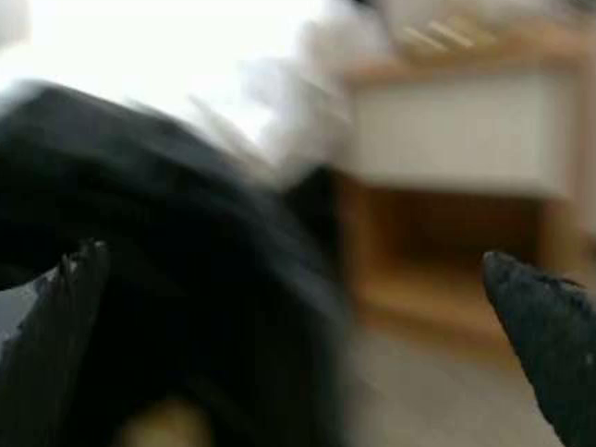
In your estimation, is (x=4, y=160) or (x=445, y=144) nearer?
(x=4, y=160)

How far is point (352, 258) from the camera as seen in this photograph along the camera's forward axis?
1.02 meters

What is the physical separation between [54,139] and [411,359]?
2.715 ft

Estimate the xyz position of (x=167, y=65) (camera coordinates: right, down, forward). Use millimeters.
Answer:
(-193, -176, 661)

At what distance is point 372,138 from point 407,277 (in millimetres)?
299

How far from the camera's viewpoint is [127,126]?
239 millimetres

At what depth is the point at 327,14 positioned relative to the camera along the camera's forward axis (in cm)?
105.9

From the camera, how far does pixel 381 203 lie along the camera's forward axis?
1.09 m

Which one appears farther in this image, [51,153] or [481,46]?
[481,46]

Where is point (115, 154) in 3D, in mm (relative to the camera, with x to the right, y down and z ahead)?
(-98, -28, 235)

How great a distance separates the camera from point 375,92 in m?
0.85

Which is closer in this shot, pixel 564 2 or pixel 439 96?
pixel 439 96

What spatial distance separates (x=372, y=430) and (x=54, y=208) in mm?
689

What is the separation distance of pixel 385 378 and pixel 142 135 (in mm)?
762

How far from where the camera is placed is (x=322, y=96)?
84.0 centimetres

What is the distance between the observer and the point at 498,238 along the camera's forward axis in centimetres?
107.3

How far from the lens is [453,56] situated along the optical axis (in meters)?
0.76

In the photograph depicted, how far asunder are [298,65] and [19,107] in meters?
0.55

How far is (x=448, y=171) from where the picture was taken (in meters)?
0.82

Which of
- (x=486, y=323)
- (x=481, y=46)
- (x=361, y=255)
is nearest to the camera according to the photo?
(x=481, y=46)

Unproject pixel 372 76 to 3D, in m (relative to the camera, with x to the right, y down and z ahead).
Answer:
(0.133, -0.199, 0.845)

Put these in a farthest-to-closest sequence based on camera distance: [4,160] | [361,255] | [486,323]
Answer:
1. [361,255]
2. [486,323]
3. [4,160]

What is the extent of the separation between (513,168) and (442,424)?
1.122 ft
